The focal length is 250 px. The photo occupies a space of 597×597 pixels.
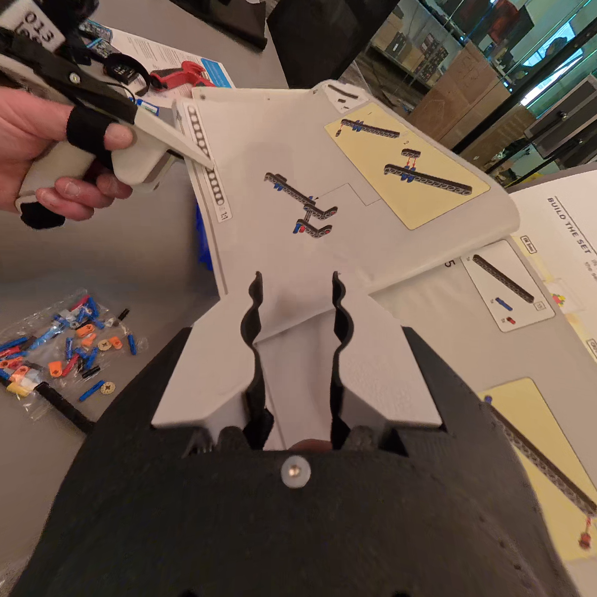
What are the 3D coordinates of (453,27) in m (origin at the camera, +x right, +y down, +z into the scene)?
(2.348, -4.110, 3.794)

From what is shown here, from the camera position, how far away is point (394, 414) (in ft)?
0.21

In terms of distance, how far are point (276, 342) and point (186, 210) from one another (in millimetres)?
344

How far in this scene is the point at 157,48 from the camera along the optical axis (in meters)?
0.57

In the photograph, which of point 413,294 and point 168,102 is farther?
point 168,102

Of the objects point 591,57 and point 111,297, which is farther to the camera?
point 591,57

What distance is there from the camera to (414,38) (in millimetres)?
3878

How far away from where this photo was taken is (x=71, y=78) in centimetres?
17.3

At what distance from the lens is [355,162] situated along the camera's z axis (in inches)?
8.05

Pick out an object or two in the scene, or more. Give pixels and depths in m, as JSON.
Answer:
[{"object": "white task sheet", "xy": [575, 226], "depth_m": 0.164}, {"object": "black beam", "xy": [64, 407], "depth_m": 0.243}]

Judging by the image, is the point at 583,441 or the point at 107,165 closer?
the point at 583,441

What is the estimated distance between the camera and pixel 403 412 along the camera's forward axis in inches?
2.54

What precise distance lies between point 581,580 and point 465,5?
19.748ft

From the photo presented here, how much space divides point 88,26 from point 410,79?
5.55 m

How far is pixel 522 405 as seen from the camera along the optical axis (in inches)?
5.58

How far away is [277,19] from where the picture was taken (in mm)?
926

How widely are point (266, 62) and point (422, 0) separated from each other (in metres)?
4.70

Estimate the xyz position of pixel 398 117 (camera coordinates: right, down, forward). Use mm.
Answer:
(86, -157, 217)
